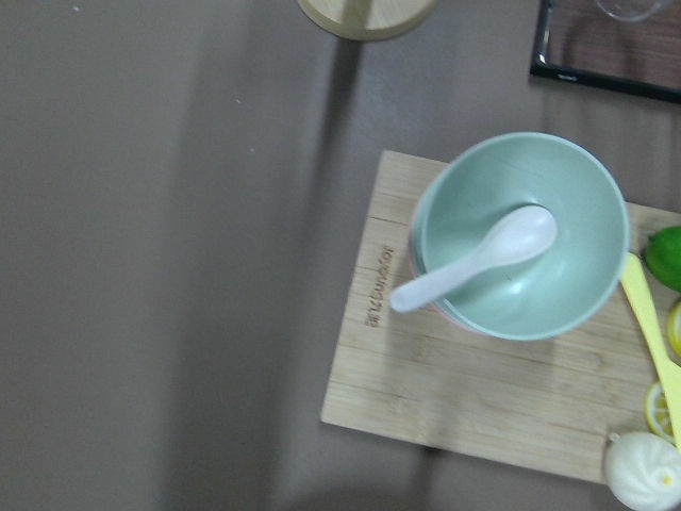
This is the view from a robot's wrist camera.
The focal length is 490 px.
[INFO] the surface at (148, 89) z distance from camera: 45 cm
[INFO] closest to lens, the surface at (117, 260) or the surface at (533, 164): the surface at (533, 164)
[INFO] sensor-to-surface at (166, 471) distance: 40 cm
[INFO] the surface at (533, 164) ↔ the surface at (404, 259) distance: 13 cm
[INFO] the surface at (48, 26) distance to camera: 46 cm
